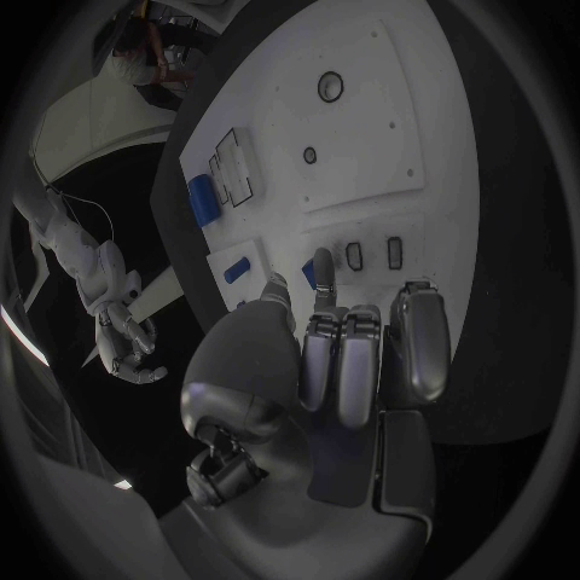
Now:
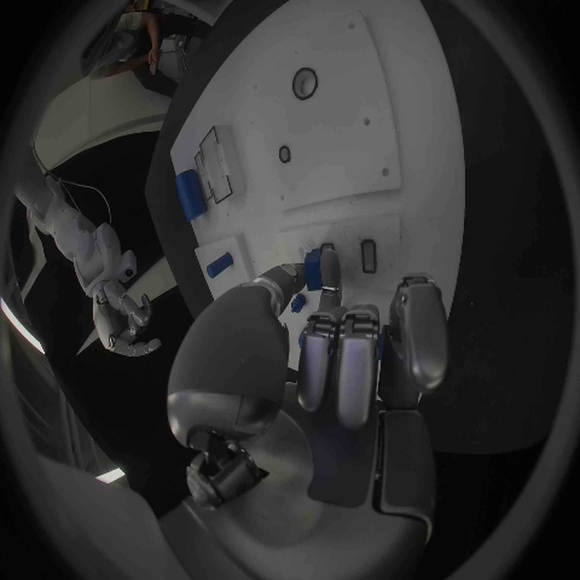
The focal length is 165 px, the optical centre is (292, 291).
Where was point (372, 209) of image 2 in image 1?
[397, 208]
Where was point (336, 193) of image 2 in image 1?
[363, 194]
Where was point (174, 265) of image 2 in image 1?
[181, 274]
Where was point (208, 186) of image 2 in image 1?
[224, 190]
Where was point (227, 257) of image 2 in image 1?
[244, 262]
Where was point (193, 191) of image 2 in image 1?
[207, 196]
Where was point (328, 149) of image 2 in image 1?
[354, 150]
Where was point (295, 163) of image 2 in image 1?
[321, 164]
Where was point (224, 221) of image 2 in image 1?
[240, 226]
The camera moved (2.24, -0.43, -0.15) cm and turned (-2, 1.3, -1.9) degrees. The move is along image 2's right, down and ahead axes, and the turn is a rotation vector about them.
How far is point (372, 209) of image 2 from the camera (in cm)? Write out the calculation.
Same point in image 1: (397, 208)
Lens distortion: too large to triangulate
Estimated depth ≈ 11.4 cm
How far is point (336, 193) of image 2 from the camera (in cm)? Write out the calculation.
Same point in image 1: (363, 194)
Lens distortion: too large to triangulate
Estimated depth ≈ 11.8 cm
